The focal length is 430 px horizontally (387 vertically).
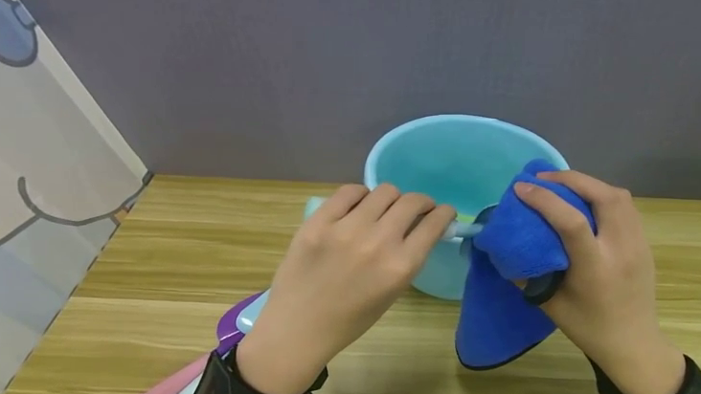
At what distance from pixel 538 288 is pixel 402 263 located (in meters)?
0.10

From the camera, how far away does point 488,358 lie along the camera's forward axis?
357mm

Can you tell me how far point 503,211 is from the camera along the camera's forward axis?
0.879 feet

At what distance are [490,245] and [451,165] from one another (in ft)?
0.90

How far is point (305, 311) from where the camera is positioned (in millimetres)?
244

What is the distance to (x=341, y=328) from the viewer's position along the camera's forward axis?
0.24 metres

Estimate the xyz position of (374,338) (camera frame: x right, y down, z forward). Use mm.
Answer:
(29, 187, 509)

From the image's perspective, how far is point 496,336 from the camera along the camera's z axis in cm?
34.4

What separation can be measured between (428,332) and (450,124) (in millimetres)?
278

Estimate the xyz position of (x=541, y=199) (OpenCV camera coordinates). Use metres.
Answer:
(0.118, 0.001, 0.253)

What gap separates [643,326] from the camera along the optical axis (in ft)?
0.83

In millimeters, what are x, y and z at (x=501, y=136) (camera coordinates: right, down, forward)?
(174, -77, 480)

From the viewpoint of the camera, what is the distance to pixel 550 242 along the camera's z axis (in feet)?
0.80

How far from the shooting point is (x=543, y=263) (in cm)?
24.2

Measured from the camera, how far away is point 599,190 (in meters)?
0.25
